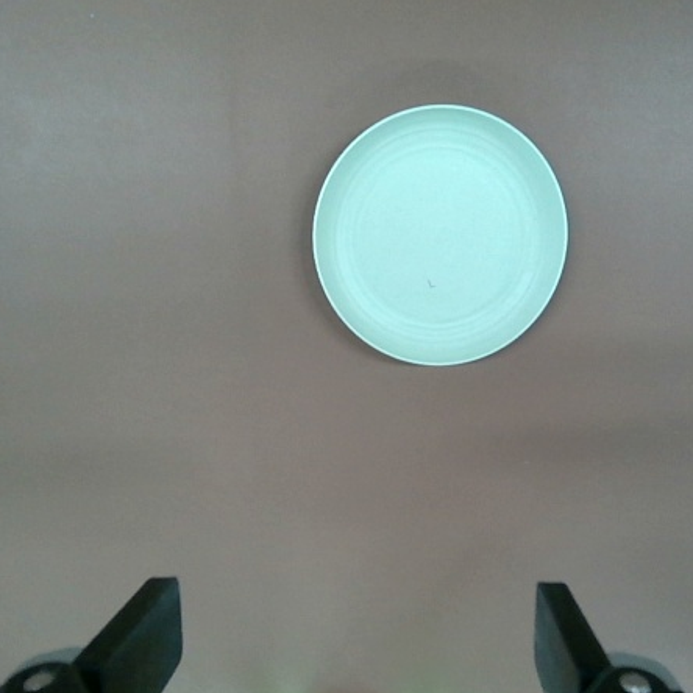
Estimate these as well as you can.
remaining stroke from the jaw tips to the green plate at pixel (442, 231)	0.401 meters
planar gripper move to the green plate	0.050 meters right, 0.144 meters up
